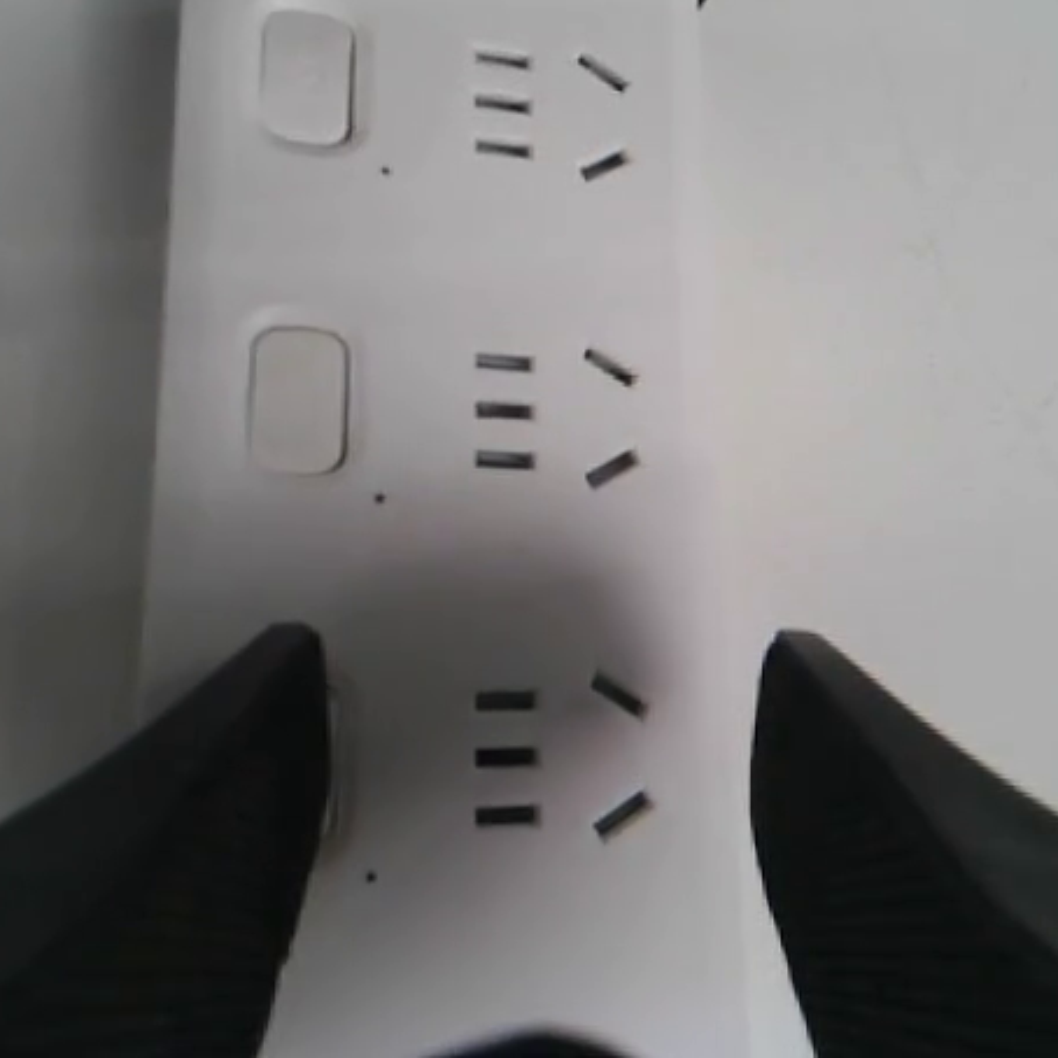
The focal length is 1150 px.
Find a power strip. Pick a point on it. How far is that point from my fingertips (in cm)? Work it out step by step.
Where the fingertips would meet: at (542, 773), depth ≈ 12.0 cm
Power strip: at (422, 457), depth ≈ 14.1 cm
Ahead = object depth - fingertip depth = 14.1 - 12.0 = 2.1 cm
Right of the fingertips ≈ -1.4 cm
Down from the fingertips ≈ -3.3 cm
Straight-line distance = sqrt(ahead^2 + right^2 + down^2) = sqrt(2.1^2 + (-1.4)^2 + (-3.3)^2) = 4.2 cm
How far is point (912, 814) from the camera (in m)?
0.081
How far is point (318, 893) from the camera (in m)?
0.127
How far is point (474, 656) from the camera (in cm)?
13.7
